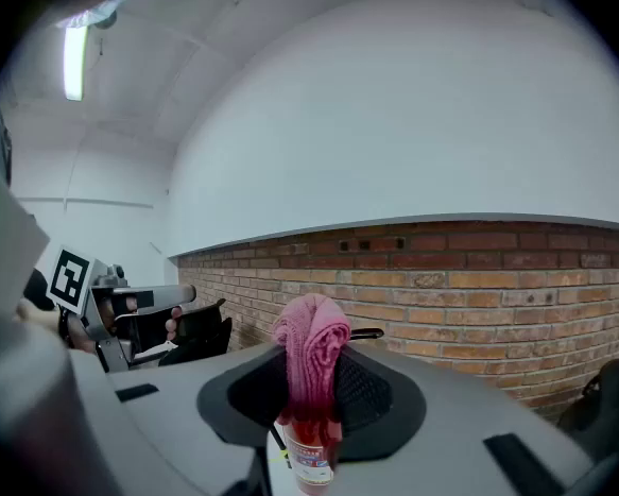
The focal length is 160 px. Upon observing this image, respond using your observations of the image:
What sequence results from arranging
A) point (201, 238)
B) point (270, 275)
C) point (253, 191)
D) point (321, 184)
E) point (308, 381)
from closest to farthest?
point (308, 381), point (321, 184), point (253, 191), point (270, 275), point (201, 238)

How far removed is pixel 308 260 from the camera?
67.4cm

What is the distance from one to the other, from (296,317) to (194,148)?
1896mm

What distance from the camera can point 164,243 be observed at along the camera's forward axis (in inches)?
71.59

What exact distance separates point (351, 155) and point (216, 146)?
1030 millimetres

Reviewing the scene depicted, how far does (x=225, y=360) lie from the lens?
6.5 centimetres

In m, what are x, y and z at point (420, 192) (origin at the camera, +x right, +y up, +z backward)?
(0.261, 0.135, -0.329)

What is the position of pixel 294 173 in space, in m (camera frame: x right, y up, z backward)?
(-0.052, 0.257, -0.535)

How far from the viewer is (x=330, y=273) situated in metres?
0.613

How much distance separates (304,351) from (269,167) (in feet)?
2.199

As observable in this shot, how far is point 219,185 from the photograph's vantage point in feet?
2.792

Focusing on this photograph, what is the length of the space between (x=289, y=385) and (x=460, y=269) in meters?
0.549

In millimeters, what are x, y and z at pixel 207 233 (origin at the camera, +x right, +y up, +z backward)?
(-635, 102, -917)

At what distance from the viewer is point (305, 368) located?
0.269 feet

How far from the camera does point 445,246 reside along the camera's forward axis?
0.403 metres

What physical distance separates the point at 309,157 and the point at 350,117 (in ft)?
0.600

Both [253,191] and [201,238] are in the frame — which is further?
[201,238]

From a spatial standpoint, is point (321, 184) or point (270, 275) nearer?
point (321, 184)

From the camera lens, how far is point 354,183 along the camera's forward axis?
0.421m

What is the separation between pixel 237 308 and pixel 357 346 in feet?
3.476

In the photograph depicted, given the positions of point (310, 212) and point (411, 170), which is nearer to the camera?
point (411, 170)

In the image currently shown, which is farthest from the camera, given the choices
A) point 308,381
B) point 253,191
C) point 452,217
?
point 253,191

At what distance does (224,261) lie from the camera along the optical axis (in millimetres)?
1061
